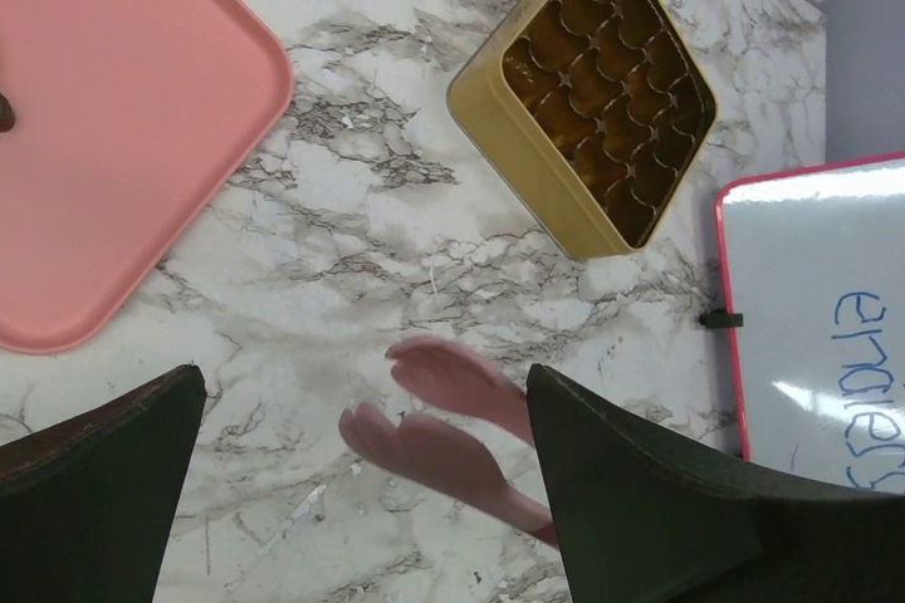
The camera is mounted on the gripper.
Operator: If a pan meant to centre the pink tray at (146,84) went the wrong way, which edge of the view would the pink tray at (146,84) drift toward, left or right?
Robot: left
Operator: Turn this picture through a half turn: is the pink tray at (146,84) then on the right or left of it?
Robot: right
